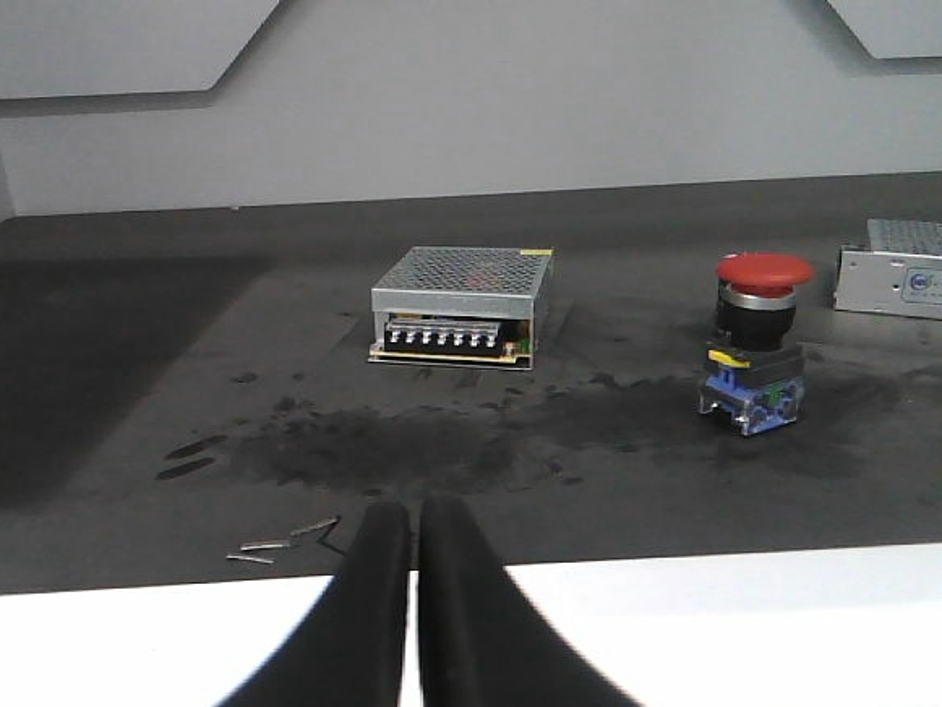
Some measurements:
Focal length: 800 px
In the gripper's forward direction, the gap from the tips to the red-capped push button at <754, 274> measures 23.3 cm.
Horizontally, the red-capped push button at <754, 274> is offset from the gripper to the right.
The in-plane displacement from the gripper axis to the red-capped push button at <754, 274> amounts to 15.0 cm right and 2.4 cm down.
